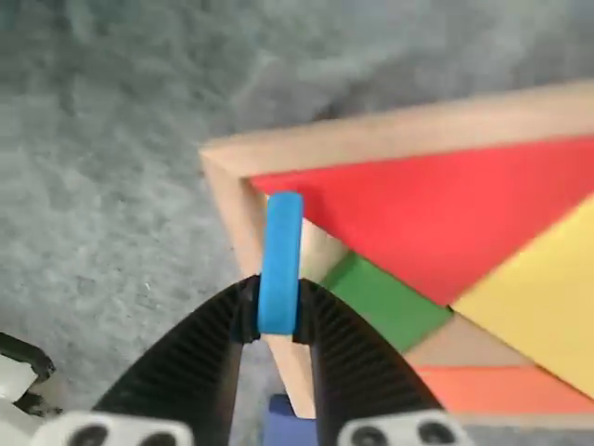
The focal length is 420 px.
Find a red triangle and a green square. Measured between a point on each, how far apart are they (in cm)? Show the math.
Red triangle: at (436, 213), depth ≈ 11.6 cm
Green square: at (385, 302), depth ≈ 13.4 cm
Gap across the image ≈ 3.0 cm
Depth gap = 13.4 - 11.6 = 1.8 cm
Distance = √(gap across the image² + depth gap²) = √(3.0² + 1.8²) = 3.5 cm
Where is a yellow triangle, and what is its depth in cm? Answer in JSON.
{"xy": [538, 308], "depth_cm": 12.9}
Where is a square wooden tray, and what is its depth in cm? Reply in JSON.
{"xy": [239, 209], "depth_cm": 13.1}
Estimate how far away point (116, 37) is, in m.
0.113
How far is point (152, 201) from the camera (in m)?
0.141
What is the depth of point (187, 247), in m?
0.150
